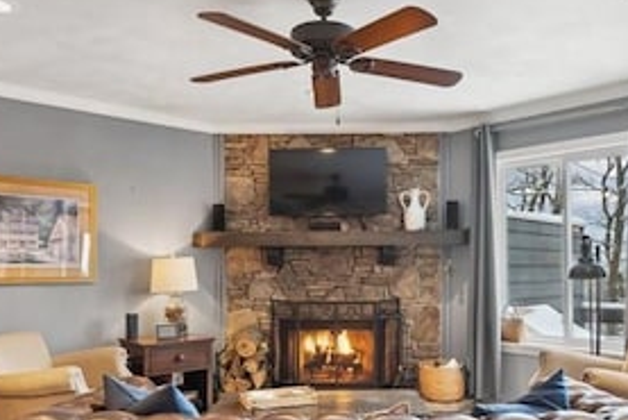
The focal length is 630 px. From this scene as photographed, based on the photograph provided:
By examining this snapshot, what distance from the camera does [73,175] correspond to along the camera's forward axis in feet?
16.3

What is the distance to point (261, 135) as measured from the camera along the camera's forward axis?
5875mm

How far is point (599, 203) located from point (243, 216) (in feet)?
9.91

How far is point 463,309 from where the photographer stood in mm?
5574

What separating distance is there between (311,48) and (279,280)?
10.0 feet

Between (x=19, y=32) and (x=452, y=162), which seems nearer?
(x=19, y=32)

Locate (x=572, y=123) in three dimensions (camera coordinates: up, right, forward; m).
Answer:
(0.67, 2.07, 5.09)

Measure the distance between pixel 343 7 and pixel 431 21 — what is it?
794 millimetres

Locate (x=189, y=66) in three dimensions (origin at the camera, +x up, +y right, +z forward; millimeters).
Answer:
(901, -795, 4223)

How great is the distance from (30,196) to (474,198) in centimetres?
356

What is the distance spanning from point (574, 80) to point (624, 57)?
1.66ft

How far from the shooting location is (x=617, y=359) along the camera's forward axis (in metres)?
4.32

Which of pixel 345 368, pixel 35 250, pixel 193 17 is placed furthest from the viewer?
pixel 345 368

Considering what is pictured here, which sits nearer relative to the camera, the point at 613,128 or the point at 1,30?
the point at 1,30

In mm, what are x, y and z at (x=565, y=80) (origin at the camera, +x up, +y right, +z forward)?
(896, 1790, 4558)

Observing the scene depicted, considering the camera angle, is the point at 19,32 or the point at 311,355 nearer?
the point at 19,32

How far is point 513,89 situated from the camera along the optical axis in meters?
4.78

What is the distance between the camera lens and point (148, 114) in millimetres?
5374

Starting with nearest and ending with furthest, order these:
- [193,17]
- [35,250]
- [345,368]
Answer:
[193,17], [35,250], [345,368]

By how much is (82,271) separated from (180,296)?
924 mm

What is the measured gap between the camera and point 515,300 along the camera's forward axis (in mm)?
5524

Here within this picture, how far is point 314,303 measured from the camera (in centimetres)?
572

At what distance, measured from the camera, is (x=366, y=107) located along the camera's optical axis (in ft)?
17.1
